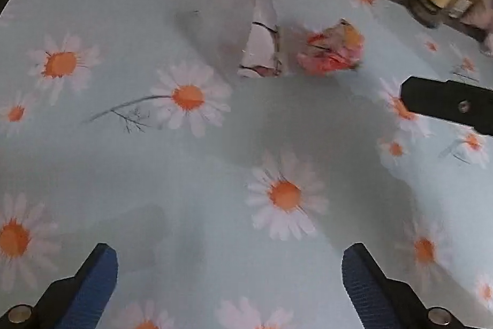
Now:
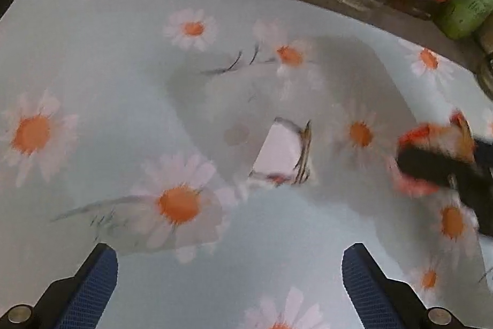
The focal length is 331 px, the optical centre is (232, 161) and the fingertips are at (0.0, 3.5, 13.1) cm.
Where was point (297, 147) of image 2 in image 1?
[272, 47]
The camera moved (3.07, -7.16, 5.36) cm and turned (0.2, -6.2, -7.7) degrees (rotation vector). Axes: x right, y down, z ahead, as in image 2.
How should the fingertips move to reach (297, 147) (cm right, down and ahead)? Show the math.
Same point in image 1: (272, 47)
Lens distortion: too large to triangulate
Depth by eye: about 17.4 cm
Right of the camera = (x - centre x) * depth / focal length = (297 - 232) * 17.4 / 331 = 3.4 cm
Down from the camera = (y - centre y) * depth / focal length = (147 - 161) * 17.4 / 331 = -0.7 cm
From the fingertips = (right, down, depth) - fingertips = (3.4, -0.7, 17.4) - (0.0, 3.5, 13.1) = (3.4, -4.2, 4.3) cm
Is that point where the fingertips would close? no
